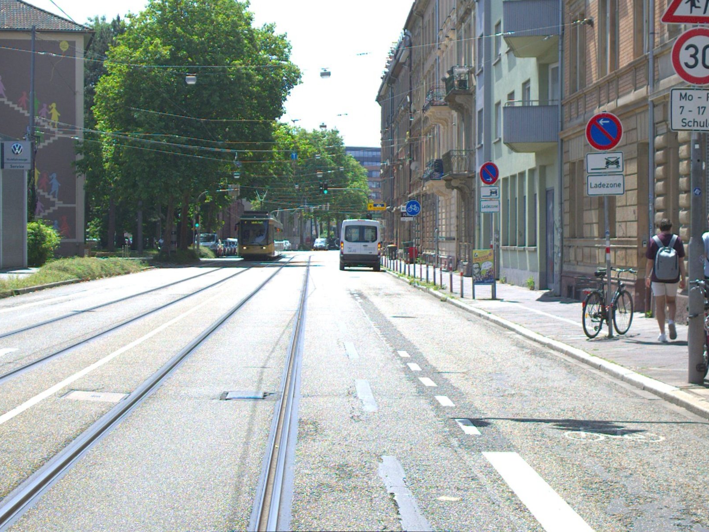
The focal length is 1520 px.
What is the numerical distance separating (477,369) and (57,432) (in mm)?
7521

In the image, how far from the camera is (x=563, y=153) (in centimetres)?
4127

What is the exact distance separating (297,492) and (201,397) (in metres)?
5.60

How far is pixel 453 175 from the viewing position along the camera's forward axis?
73.6m

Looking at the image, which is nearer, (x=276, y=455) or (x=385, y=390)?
(x=276, y=455)

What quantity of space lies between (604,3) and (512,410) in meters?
22.9

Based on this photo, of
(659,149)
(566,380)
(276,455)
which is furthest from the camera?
(659,149)

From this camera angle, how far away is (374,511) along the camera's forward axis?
8609 mm

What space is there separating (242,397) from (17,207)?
174ft

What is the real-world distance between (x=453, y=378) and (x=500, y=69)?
38934 mm

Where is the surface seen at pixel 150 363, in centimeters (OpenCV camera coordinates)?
(-251, 119, 1865)

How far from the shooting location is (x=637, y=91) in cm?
3161

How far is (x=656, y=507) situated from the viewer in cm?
911

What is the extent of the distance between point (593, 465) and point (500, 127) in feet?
147

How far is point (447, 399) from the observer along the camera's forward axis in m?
15.1

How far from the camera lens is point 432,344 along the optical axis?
2259 centimetres

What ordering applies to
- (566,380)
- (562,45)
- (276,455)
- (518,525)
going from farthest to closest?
(562,45) > (566,380) > (276,455) > (518,525)

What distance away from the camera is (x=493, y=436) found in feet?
40.2

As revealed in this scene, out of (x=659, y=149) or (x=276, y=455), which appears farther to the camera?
(x=659, y=149)

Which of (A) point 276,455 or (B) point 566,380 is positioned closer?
(A) point 276,455

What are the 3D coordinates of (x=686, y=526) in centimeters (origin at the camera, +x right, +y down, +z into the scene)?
(185, 144, 847)

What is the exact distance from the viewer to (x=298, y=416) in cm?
1353

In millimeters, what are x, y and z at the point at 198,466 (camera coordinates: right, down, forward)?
(-1059, 1351, 10299)
